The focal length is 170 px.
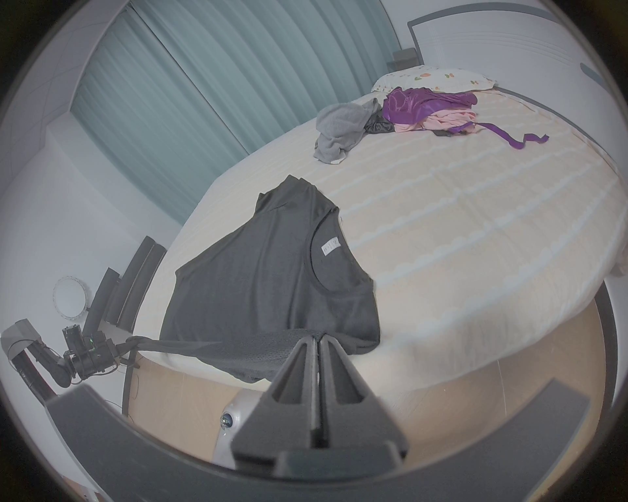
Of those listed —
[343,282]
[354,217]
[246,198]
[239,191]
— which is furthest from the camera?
[239,191]

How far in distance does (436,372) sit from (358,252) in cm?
18.5

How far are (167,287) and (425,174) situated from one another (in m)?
0.910

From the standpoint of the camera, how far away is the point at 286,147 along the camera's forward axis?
2.650 feet

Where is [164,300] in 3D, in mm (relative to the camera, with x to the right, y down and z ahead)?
(-569, 190, 504)

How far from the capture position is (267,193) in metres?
0.497

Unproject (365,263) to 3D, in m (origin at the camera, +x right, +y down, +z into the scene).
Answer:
(0.074, 0.018, 0.237)

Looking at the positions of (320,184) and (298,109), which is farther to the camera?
(298,109)

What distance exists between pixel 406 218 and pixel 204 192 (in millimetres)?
2238

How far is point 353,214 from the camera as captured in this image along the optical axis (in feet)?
0.992

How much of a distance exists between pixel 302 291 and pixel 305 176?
0.363 meters

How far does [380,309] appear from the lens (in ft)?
0.622

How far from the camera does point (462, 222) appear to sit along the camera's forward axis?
191 millimetres

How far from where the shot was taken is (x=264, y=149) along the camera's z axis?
1.076 metres

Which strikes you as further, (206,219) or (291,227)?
(206,219)

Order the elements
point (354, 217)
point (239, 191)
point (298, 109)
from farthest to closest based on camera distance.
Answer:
point (298, 109), point (239, 191), point (354, 217)

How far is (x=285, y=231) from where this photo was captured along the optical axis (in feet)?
1.176

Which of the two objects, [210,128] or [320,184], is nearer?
[320,184]

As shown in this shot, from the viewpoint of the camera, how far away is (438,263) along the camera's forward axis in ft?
0.599

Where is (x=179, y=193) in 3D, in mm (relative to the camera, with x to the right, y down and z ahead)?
(-1716, -738, 1761)

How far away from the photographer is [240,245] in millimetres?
415

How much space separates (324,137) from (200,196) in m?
2.046

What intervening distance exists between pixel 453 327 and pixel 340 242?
0.194 metres
